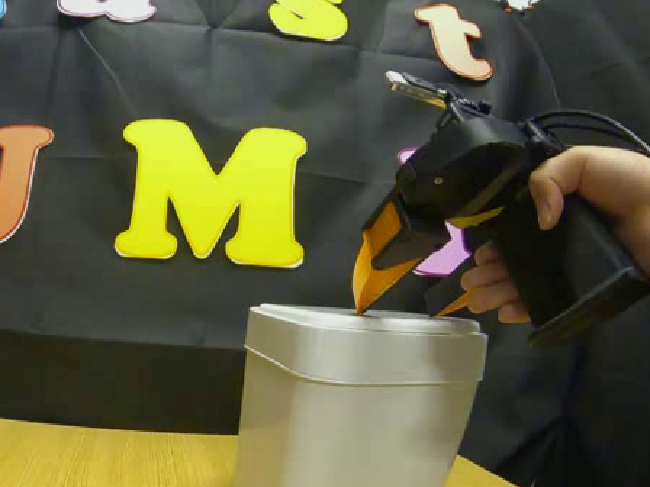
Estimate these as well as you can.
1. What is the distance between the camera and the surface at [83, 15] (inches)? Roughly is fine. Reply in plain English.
About 32 in.
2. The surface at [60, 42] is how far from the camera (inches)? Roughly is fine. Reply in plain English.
The depth is 30 in.
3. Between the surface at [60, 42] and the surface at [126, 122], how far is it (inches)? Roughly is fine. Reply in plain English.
Best guess: 11 in.
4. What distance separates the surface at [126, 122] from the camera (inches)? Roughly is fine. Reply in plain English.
31 in or so.
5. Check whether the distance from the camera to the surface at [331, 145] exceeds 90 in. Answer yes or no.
No
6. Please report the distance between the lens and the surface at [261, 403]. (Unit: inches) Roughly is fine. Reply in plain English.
Maybe 15 in.
